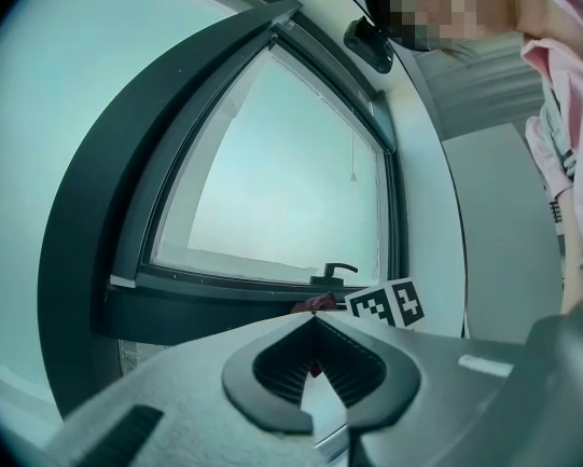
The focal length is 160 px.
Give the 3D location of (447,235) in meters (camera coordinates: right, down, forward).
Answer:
(0.671, 0.008, 0.525)

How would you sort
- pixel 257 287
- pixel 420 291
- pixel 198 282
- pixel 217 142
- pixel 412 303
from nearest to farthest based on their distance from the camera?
pixel 412 303 → pixel 198 282 → pixel 257 287 → pixel 217 142 → pixel 420 291

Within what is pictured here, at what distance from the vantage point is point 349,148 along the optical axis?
0.64 meters

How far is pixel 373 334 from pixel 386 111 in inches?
53.73

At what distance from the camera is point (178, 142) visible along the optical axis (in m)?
0.19

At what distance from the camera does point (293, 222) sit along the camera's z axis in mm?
411

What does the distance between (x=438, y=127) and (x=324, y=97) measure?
73.8cm

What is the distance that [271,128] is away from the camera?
1.311ft

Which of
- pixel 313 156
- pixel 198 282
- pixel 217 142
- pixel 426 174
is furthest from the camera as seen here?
pixel 426 174

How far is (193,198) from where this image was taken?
0.917 ft

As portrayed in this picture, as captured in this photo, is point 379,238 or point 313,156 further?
point 379,238

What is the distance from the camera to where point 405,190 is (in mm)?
723

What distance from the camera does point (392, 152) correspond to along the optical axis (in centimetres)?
76.4

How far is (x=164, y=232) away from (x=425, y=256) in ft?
2.90

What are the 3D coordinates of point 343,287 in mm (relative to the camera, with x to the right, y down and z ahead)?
(142, 151, 427)

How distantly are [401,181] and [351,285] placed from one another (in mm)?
613

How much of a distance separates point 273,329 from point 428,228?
822 mm

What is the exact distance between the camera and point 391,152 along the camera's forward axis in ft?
2.50

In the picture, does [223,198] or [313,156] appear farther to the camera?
[313,156]

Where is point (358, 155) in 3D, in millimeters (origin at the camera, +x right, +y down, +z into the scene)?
(303, -364, 678)

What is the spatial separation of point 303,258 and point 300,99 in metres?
0.54

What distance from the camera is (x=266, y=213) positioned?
1.211ft

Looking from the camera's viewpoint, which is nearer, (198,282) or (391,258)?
(198,282)
